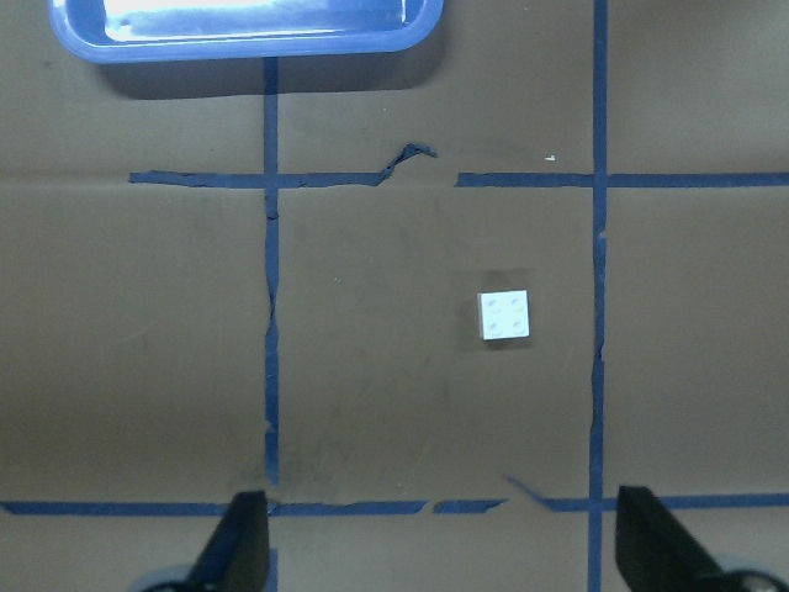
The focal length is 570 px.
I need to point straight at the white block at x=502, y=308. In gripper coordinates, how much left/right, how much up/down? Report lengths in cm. right 6.0 cm, up 2.2 cm
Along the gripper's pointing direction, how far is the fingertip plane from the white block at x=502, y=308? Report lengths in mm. around 241 mm
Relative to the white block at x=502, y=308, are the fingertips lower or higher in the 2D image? lower
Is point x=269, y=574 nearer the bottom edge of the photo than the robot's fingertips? yes
